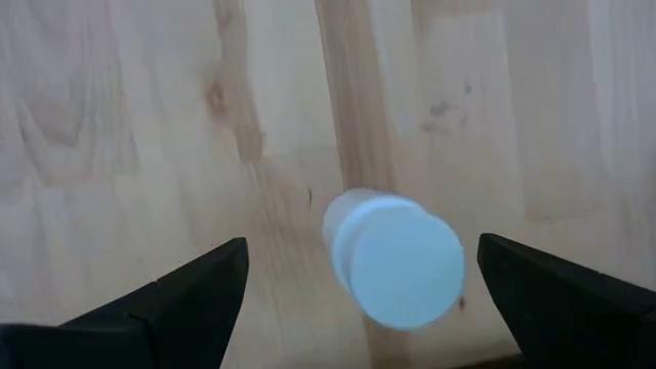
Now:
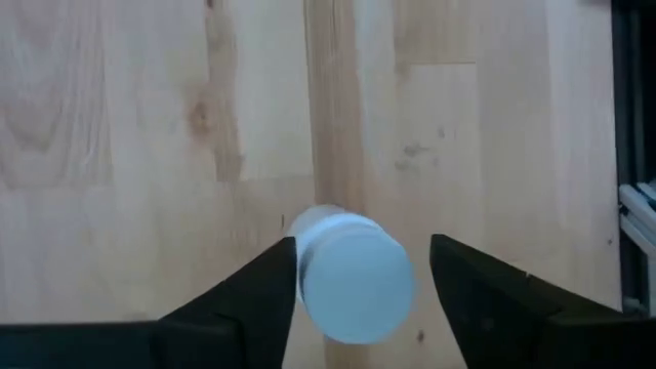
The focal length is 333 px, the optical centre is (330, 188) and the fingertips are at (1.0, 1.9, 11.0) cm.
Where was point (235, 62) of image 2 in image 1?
[246, 36]
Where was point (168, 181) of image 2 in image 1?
[192, 165]
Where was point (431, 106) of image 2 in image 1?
[455, 59]
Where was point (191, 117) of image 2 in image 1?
[208, 98]
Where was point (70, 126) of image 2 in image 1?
[93, 119]
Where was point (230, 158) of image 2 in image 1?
[250, 135]
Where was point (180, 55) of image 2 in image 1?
[191, 36]
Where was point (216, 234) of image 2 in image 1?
[245, 213]
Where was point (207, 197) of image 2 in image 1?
[232, 177]
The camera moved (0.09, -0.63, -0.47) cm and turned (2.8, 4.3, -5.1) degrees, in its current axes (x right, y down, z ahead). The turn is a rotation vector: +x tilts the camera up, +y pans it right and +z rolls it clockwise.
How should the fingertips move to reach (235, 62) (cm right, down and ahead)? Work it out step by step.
In image 1: (246, 36)
Lens distortion: small
Without the rotation = (246, 36) rotated by (-2.8, -4.3, 5.1) degrees = (234, 44)
Parallax in y = 44 - 62 = -18 px
Pixels from centre = 44 - 188 = -144 px
Depth = (focal length · move down - pixels from centre · move ahead) / parallax = (333 · (-0.63) - (-144) · (-0.47)) / (-18) = (-209.79 - 67.68) / (-18) = -277.47 / (-18) = 15.4 cm
Right of the camera = (x - centre x) · depth / focal length = (235 - 330) · 15.4 / 333 = -4.4 cm
Down from the camera = (y - centre y) · depth / focal length = (62 - 188) · 15.4 / 333 = -5.8 cm
From the fingertips = (right, down, depth) - fingertips = (-4.4, -5.8, 15.4) - (1.0, 1.9, 11.0) = (-5.4, -7.7, 4.4) cm
Between the fingers? no
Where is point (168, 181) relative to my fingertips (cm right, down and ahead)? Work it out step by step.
In image 1: (192, 165)
Lens distortion: small
Without the rotation = (192, 165) rotated by (-2.8, -4.3, 5.1) degrees = (164, 167)
Parallax in y = 167 - 181 = -14 px
Pixels from centre = 167 - 188 = -21 px
Depth = (focal length · move down - pixels from centre · move ahead) / parallax = (333 · (-0.63) - (-21) · (-0.47)) / (-14) = (-209.79 - 9.87) / (-14) = -219.66 / (-14) = 15.7 cm
Right of the camera = (x - centre x) · depth / focal length = (168 - 330) · 15.7 / 333 = -7.6 cm
Down from the camera = (y - centre y) · depth / focal length = (181 - 188) · 15.7 / 333 = -0.3 cm
From the fingertips = (right, down, depth) - fingertips = (-7.6, -0.3, 15.7) - (1.0, 1.9, 11.0) = (-8.6, -2.2, 4.7) cm
Between the fingers? no
